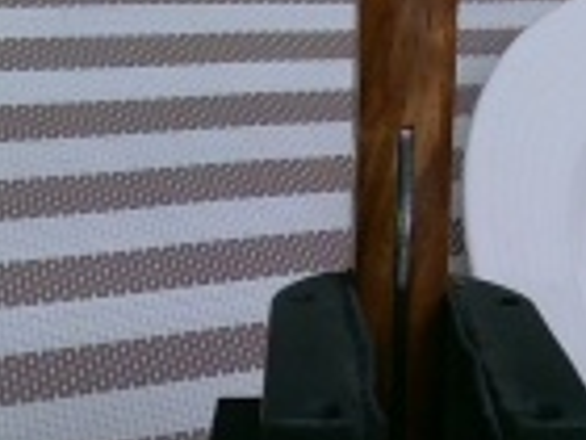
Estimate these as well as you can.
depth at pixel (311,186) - 22.9 cm
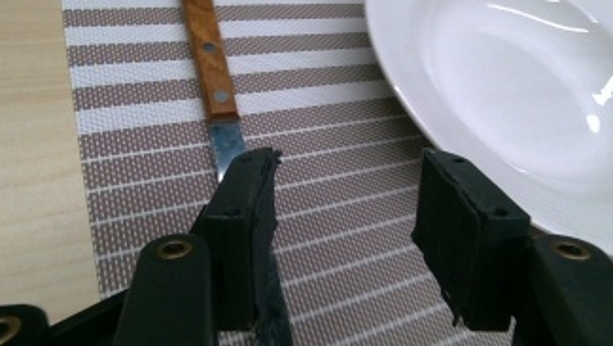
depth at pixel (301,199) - 17.0 cm
